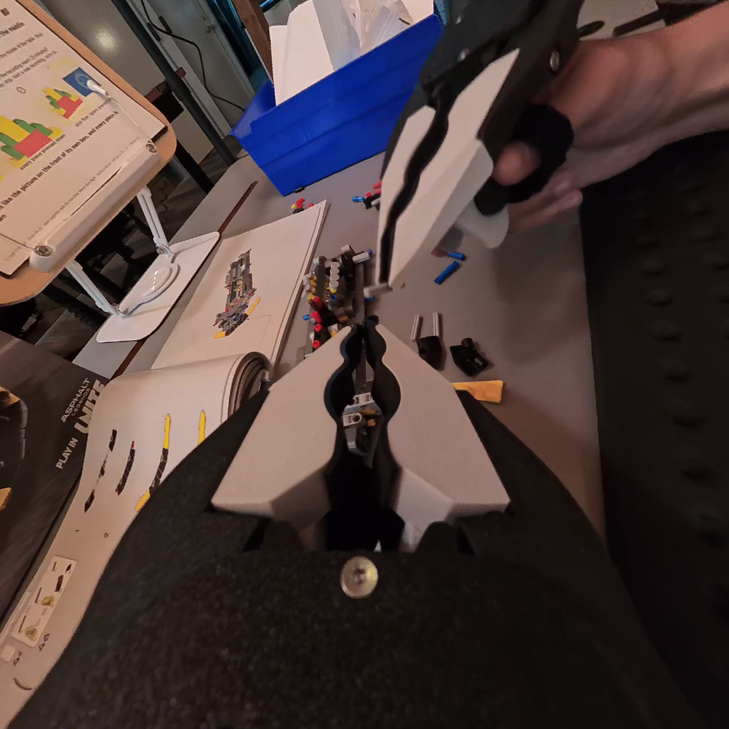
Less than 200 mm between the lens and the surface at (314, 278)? no
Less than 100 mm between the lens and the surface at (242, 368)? no
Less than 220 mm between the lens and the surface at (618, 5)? no
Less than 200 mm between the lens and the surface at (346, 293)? no
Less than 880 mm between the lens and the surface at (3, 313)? no
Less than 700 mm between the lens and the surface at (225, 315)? yes
